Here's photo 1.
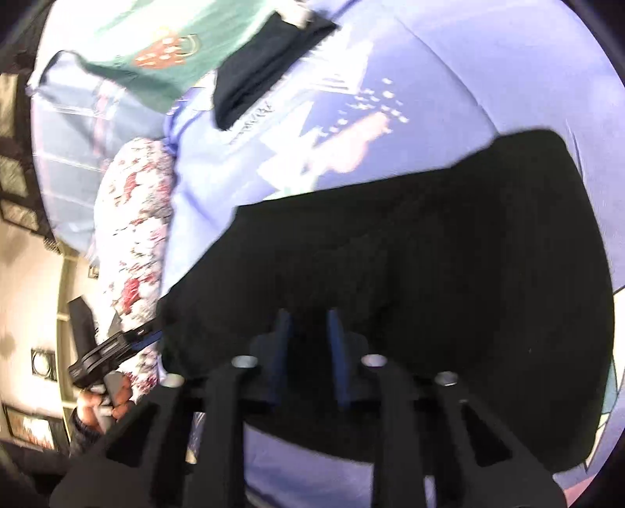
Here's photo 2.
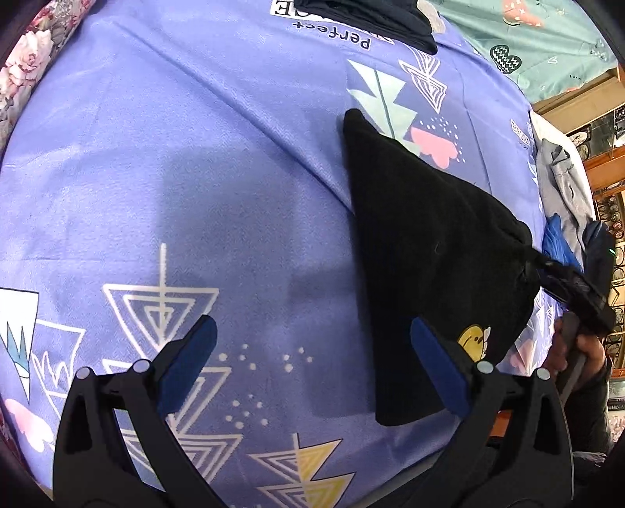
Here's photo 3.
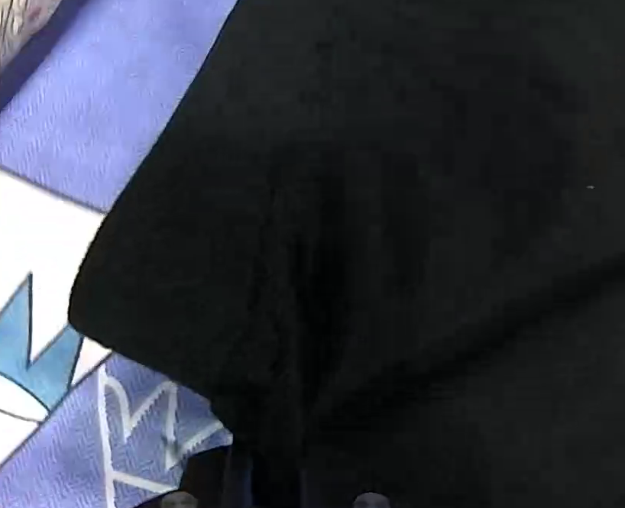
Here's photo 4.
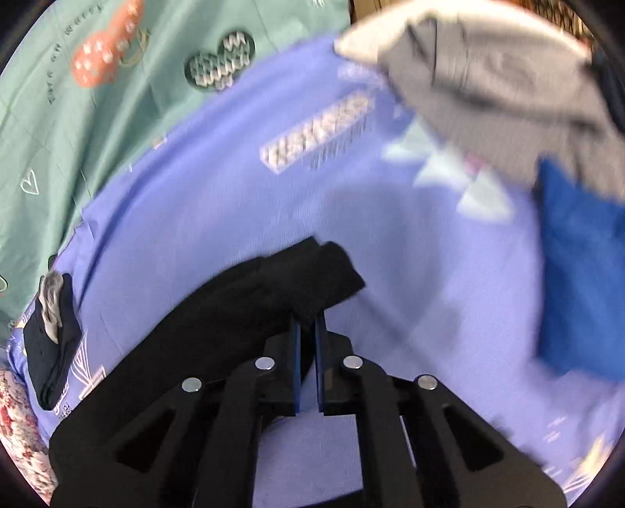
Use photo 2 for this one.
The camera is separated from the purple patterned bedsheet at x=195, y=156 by 152 mm.
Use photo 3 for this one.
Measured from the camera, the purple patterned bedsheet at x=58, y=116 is 156 mm away.
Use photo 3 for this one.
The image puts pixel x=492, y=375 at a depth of 136 mm.
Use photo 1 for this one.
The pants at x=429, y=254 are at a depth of 134 mm.
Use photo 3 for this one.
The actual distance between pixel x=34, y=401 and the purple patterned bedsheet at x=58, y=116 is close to 106 mm.
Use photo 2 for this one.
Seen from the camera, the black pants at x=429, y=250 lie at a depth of 170 mm.
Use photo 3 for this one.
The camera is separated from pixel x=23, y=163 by 148 mm.
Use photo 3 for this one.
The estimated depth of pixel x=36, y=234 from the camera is 146 mm.
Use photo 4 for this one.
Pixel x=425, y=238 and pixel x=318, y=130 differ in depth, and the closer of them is pixel x=425, y=238.
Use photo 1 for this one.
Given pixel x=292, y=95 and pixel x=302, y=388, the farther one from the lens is pixel x=292, y=95.
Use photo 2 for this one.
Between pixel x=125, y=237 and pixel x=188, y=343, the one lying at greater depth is pixel x=125, y=237.
